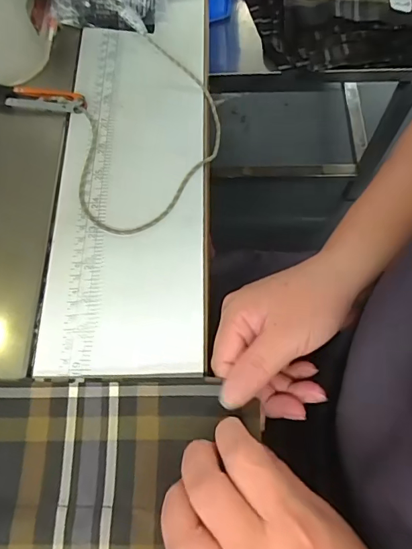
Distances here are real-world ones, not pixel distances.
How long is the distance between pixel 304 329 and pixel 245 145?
102.3 cm

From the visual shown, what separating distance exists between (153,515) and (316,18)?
0.646 m

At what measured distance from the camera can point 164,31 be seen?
40.2 cm

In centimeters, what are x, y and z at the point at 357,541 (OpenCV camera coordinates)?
(8.3, 14.5, 26.3)

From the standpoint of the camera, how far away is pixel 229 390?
0.928 ft

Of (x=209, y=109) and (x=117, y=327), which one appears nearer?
(x=117, y=327)

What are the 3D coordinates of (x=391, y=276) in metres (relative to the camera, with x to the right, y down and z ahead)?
(0.113, 0.001, 0.272)

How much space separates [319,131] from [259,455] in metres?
1.059

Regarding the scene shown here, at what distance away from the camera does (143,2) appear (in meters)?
0.385

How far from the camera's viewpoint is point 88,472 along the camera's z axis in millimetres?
293

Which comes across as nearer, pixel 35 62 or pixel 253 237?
pixel 35 62

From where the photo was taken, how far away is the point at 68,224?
34.5cm

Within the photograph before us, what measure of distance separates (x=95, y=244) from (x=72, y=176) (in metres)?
0.062

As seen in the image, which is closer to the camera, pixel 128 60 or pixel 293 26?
pixel 128 60

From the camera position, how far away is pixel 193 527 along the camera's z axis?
232mm

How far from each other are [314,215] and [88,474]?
0.905 meters

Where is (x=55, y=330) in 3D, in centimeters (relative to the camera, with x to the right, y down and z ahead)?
(-10.8, 3.9, 32.3)

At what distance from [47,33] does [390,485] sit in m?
0.437

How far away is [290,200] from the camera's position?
1.059 m

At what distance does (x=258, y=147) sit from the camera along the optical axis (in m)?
1.225

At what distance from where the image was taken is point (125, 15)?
0.359 m

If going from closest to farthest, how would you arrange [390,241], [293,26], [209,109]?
[390,241]
[209,109]
[293,26]

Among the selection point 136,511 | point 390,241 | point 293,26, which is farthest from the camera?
point 293,26
